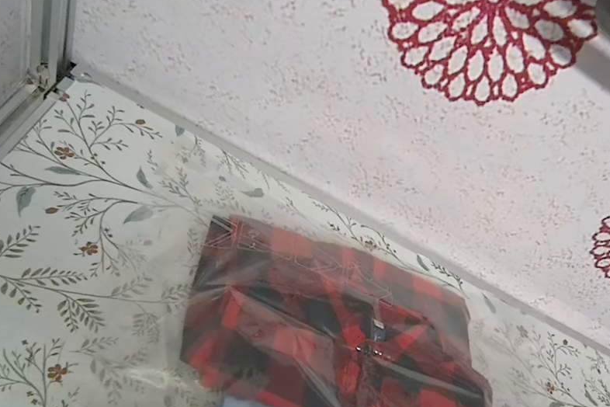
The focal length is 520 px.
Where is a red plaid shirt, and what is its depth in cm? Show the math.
Position in the image: (323, 333)
Opposite edges: (190, 297), (483, 378)
Size in pixels = √((483 - 190)² + (378 - 297)²) = 304 px
Physical size ≈ 31.3 cm
Distance = focal length · physical size / size in pixels = 520 · 31.3 / 304 = 53.5 cm
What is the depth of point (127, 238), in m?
0.480
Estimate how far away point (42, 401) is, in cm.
38.1
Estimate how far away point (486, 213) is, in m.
0.654
